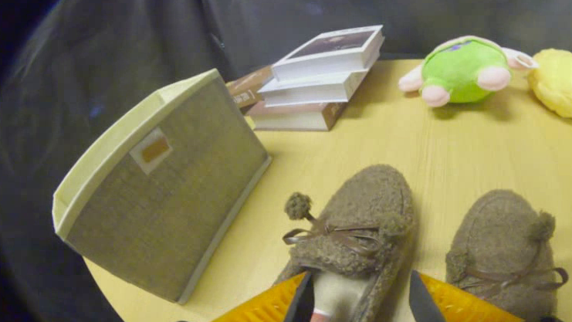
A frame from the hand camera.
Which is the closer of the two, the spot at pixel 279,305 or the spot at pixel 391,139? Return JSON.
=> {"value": "spot at pixel 279,305"}
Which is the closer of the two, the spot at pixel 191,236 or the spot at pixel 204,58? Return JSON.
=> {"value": "spot at pixel 191,236"}
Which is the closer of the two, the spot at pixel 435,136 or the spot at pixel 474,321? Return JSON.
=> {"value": "spot at pixel 474,321"}
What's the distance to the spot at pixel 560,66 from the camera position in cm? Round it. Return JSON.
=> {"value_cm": 18}
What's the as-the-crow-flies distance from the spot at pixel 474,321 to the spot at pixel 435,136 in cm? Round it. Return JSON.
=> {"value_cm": 29}
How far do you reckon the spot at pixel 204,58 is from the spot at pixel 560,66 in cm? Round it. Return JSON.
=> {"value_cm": 114}
